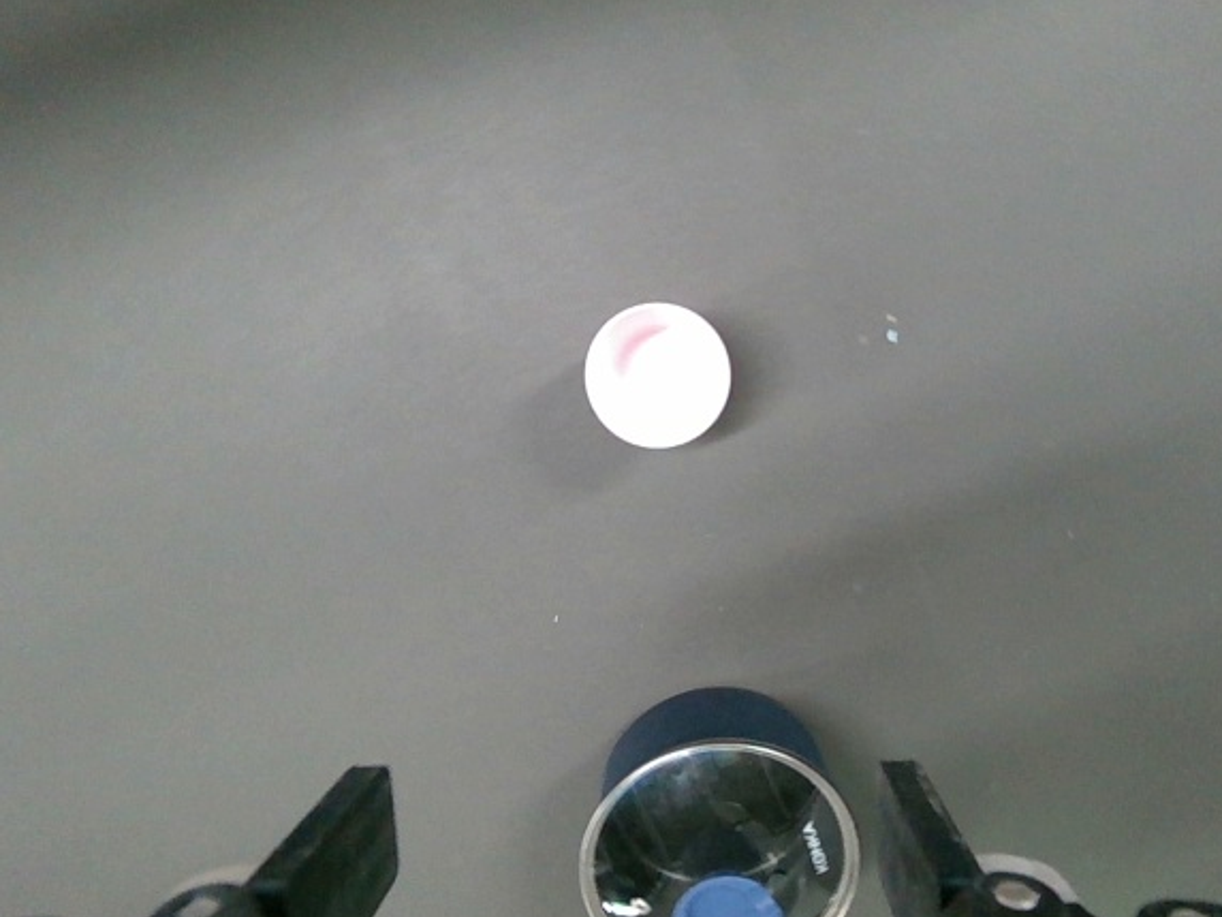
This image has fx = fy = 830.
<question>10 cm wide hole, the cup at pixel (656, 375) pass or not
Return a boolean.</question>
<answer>true</answer>
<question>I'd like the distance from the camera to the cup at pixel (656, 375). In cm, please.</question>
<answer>49.3 cm</answer>
